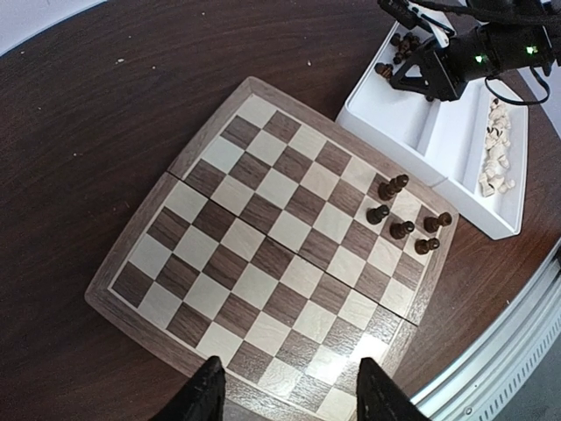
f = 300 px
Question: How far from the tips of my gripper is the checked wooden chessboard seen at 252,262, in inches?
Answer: Distance is 6.4 in.

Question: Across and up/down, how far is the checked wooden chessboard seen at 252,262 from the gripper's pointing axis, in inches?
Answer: Shift 1.3 in left and 2.0 in down.

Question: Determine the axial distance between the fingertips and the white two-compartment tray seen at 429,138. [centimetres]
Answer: Looks like 26.4 cm.

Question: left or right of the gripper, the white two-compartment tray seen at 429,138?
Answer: Going by the photo, right.

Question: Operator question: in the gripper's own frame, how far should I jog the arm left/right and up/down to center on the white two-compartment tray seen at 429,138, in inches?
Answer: Shift 6.4 in right and 1.8 in up.

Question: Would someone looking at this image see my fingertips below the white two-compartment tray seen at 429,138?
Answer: Yes.

